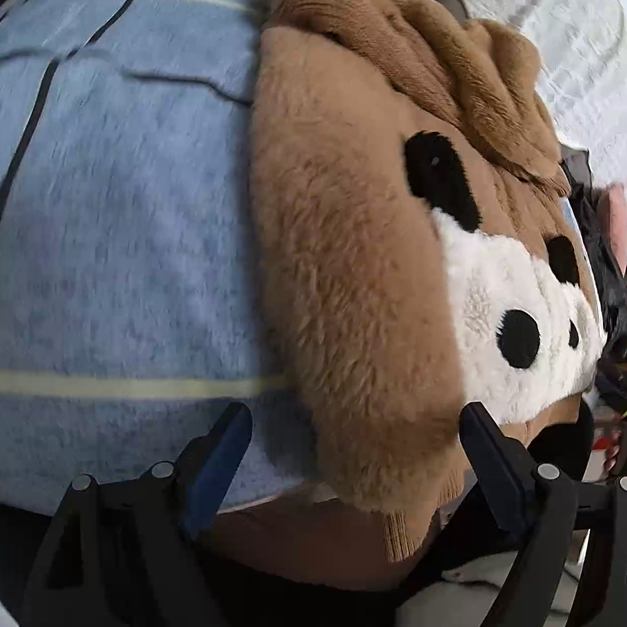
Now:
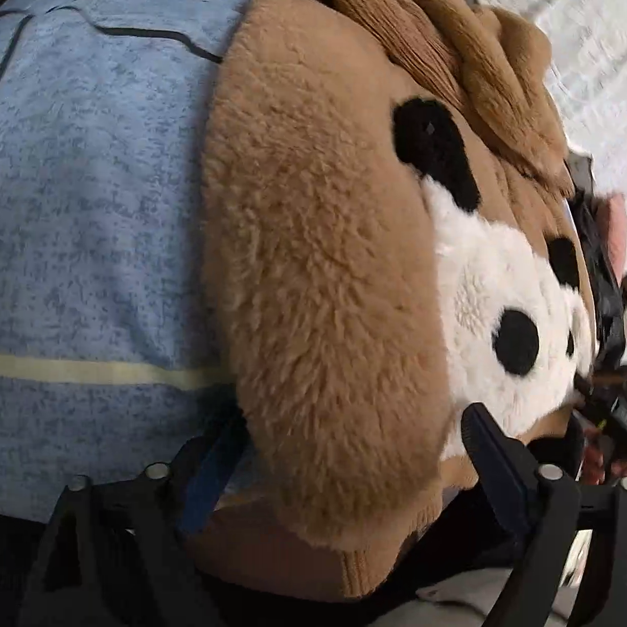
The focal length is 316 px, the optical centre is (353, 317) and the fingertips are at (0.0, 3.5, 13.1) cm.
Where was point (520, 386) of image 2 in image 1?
[524, 377]
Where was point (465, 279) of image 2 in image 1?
[471, 291]
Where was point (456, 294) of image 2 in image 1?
[464, 304]
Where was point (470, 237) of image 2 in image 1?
[473, 255]
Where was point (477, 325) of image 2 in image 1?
[483, 328]
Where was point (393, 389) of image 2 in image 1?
[423, 381]
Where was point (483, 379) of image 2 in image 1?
[490, 372]
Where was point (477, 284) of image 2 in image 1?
[481, 293]
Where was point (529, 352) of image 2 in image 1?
[530, 347]
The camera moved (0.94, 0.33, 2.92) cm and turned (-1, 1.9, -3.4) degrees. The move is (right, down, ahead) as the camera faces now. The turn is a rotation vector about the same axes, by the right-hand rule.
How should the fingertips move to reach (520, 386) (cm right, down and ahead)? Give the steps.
Match in image 1: (524, 377)
Lens distortion: too large to triangulate
Depth by eye: about 16.0 cm
Right of the camera: about 9.6 cm
Down from the camera: about 3.9 cm
Offset = (right, down, depth) - fingertips = (9.6, 3.9, 16.0) - (0.0, 3.5, 13.1) = (9.6, 0.4, 2.9) cm
Would the fingertips close on that exact spot? no
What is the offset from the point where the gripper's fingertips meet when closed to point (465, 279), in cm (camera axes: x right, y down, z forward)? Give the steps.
Match in image 1: (471, 291)
Lens distortion: small
Corrected for the turn = (471, 291) rotated by (1, -1.9, 3.4) degrees = (461, 292)
Shift in y = 292 - 279 = 13 px
Pixels from centre = 292 - 317 = -25 px
Depth = (focal length * move down - pixels from centre * move ahead) / shift = (316 * 0.33 - (-25) * 2.92) / 13 = (104.28 - (-73)) / 13 = 177.28 / 13 = 13.6 cm
Right of the camera: about 5.1 cm
Down from the camera: about -1.7 cm
Offset = (right, down, depth) - fingertips = (5.1, -1.7, 13.6) - (0.0, 3.5, 13.1) = (5.1, -5.2, 0.5) cm
Would the fingertips close on that exact spot? no
